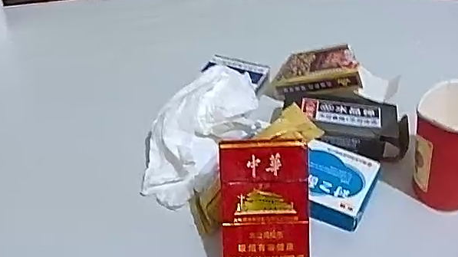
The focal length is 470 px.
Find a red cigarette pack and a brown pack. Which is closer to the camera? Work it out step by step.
Red cigarette pack: at (264, 211), depth ~ 29.3 cm
Brown pack: at (319, 67), depth ~ 42.2 cm
Comparison: 29.3 < 42.2
Closer: red cigarette pack
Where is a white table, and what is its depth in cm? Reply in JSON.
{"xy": [64, 179], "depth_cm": 38.2}
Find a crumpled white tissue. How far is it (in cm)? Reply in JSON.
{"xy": [199, 133], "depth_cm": 37.3}
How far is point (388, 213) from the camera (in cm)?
34.7
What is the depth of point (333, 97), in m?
0.41
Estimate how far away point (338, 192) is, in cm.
33.6
